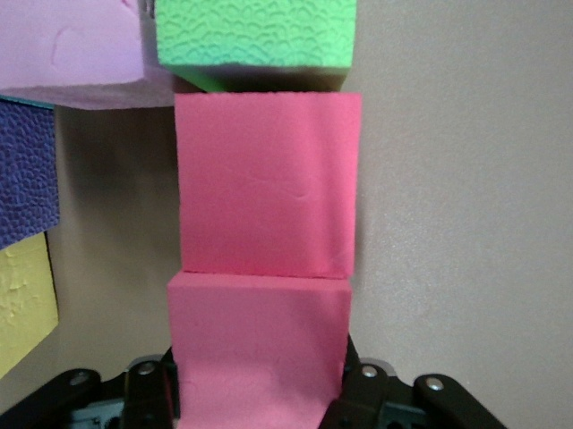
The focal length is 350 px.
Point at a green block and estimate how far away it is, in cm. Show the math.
Pixel: (256, 36)
Edge pixels: (158, 46), (353, 46)
Size in pixels = 353 - 158 = 195 px
True size ~ 5.9 cm
Distance = focal length * true size / size in pixels = 350 * 5.9 / 195 = 10.6 cm
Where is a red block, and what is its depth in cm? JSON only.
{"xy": [258, 349], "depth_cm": 11.2}
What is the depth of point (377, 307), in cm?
18.0
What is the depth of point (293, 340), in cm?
11.1
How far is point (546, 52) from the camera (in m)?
0.149
